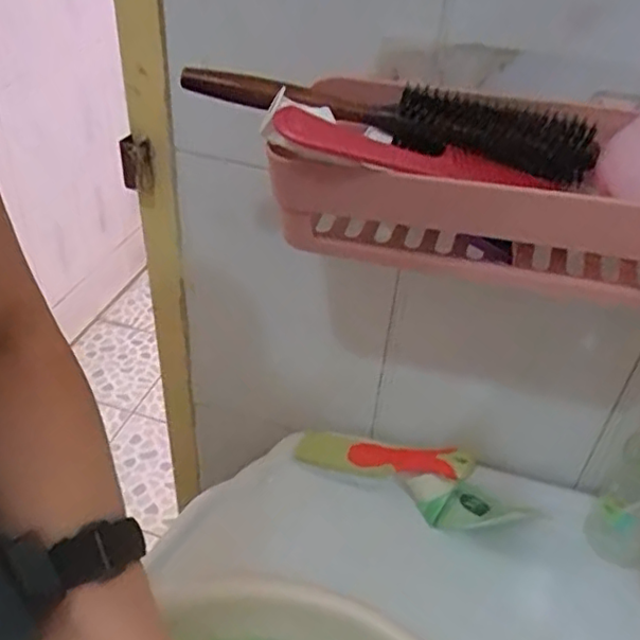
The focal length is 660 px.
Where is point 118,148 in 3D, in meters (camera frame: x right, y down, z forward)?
(-0.171, -0.145, 0.559)

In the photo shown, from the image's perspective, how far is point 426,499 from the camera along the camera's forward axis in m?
0.571

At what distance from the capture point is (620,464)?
55.3cm

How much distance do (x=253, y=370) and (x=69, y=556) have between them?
1.226 ft

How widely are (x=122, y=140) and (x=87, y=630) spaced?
39.0cm

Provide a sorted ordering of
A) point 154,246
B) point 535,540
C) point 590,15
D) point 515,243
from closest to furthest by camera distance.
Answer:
point 515,243 → point 590,15 → point 535,540 → point 154,246

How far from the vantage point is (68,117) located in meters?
0.549

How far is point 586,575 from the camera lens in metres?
0.531

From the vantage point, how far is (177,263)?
0.623 meters

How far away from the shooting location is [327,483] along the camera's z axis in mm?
590

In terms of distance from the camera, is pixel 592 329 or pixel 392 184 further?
pixel 592 329

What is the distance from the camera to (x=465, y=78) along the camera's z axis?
41.8cm

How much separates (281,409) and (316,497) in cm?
12.5

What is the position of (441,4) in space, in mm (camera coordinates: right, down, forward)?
(76, -196, 413)

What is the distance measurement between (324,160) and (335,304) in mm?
235

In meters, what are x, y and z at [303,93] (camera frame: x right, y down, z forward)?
(-0.010, -0.134, 0.391)

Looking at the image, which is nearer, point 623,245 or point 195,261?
point 623,245

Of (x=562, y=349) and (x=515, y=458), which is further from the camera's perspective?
(x=515, y=458)

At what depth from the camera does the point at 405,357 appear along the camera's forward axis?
1.965 feet

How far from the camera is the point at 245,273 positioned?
604 mm

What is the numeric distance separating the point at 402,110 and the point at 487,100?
0.185 ft

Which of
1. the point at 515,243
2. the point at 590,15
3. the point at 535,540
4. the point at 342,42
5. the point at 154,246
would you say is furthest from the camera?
the point at 154,246

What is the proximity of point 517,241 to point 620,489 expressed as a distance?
28.9cm
